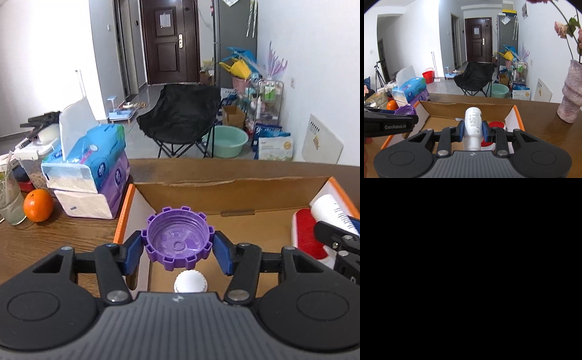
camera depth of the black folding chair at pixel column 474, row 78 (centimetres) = 160.8
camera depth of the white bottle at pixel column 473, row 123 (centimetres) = 12.7
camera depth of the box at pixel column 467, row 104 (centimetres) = 31.2
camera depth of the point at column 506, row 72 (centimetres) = 237.6
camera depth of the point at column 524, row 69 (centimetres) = 162.4
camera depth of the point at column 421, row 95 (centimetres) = 40.6
